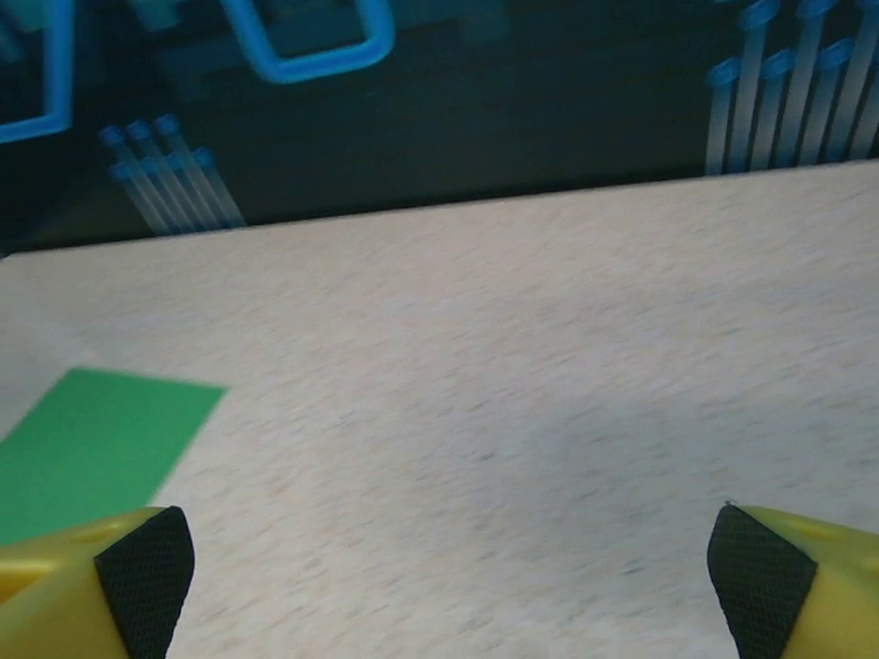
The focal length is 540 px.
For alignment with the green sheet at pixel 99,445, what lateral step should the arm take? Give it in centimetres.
left by 27.4 centimetres
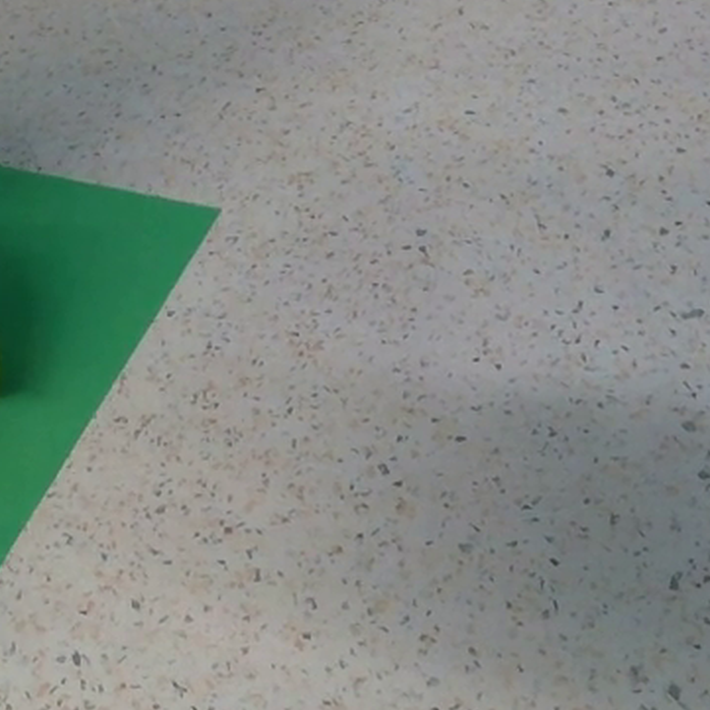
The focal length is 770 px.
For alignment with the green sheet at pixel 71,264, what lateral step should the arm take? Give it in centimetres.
left by 12.5 centimetres
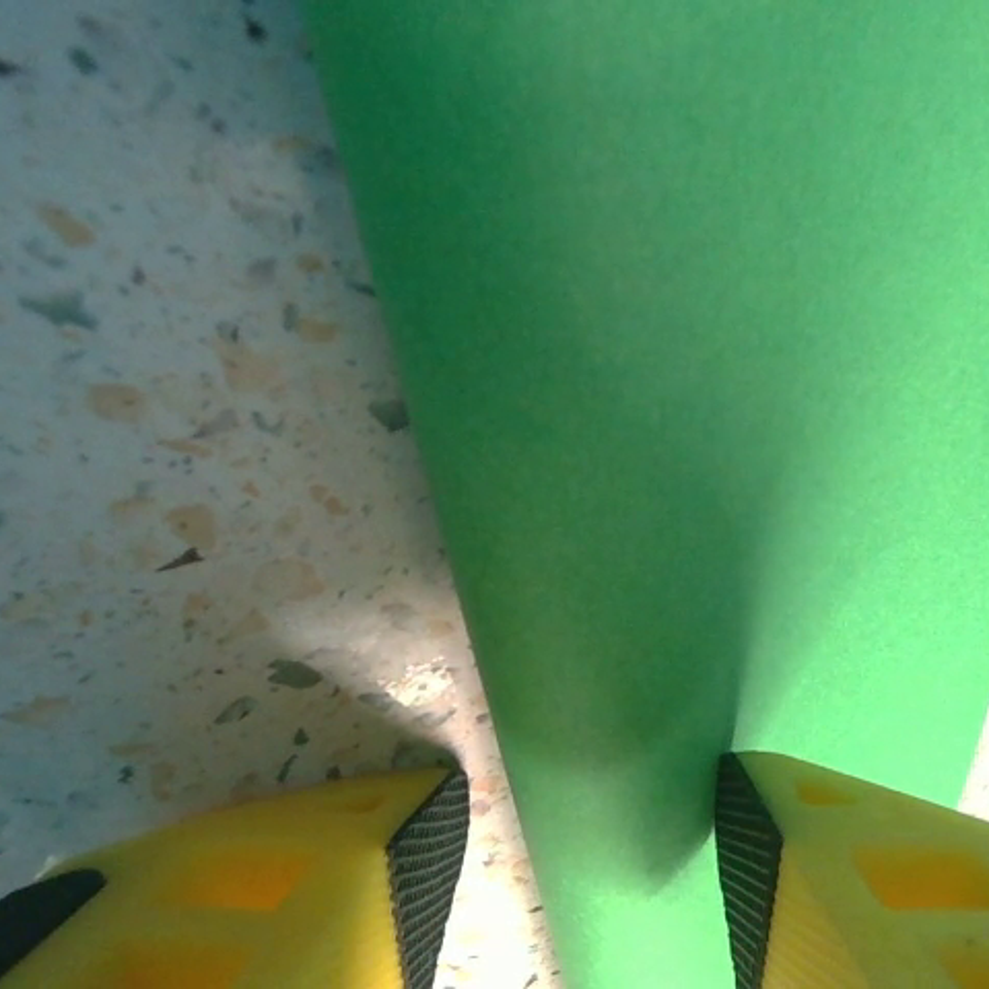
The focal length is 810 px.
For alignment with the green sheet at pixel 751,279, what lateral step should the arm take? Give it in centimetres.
right by 1.4 centimetres
